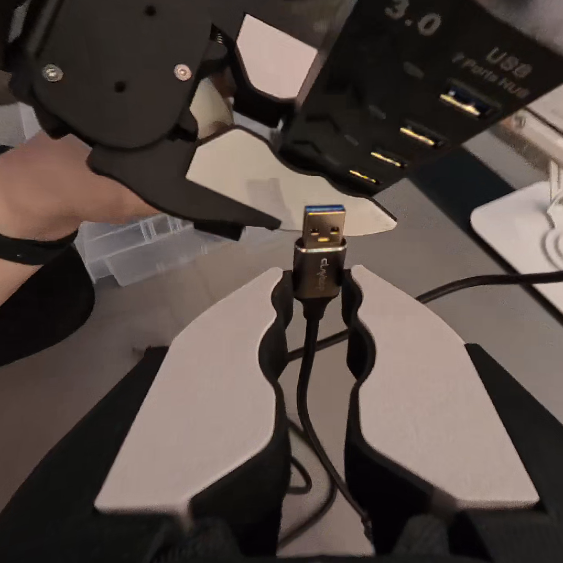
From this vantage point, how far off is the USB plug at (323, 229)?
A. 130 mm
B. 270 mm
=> A. 130 mm
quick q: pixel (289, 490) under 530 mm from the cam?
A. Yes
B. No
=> A. Yes
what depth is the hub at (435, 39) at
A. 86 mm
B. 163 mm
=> A. 86 mm
